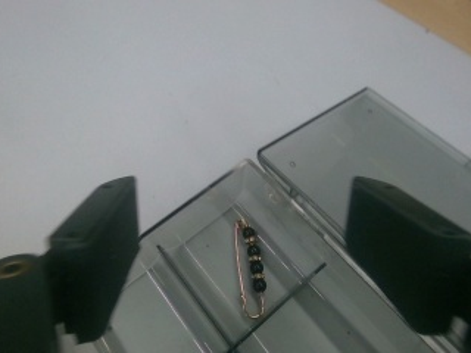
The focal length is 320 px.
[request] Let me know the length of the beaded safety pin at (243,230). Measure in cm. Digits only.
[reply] 5.5
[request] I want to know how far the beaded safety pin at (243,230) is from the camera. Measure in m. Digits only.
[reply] 0.188
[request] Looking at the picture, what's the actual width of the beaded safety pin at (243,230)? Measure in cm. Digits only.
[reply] 1.5
